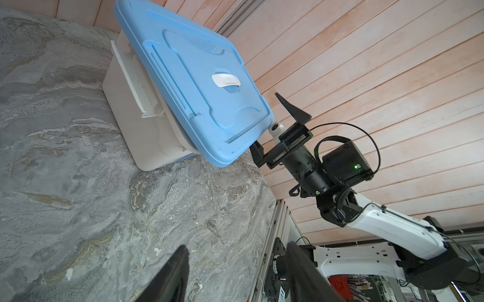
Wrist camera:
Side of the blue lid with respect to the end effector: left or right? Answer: For the blue lid, it's left.
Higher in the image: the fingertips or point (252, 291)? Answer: The fingertips are higher in the image.
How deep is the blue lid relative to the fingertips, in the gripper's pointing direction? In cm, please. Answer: Roughly 24.2 cm.
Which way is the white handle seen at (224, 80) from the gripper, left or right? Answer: I'd say left.
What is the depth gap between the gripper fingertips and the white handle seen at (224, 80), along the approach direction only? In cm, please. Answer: Roughly 28.1 cm ahead of the tips.
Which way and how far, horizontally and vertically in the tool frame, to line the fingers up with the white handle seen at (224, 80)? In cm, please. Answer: Move 1.9 cm left and 6.4 cm up.
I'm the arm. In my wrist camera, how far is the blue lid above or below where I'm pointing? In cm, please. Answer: The blue lid is 9.3 cm up.
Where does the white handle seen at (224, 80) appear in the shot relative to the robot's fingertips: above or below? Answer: The white handle seen at (224, 80) appears above the robot's fingertips in the shot.
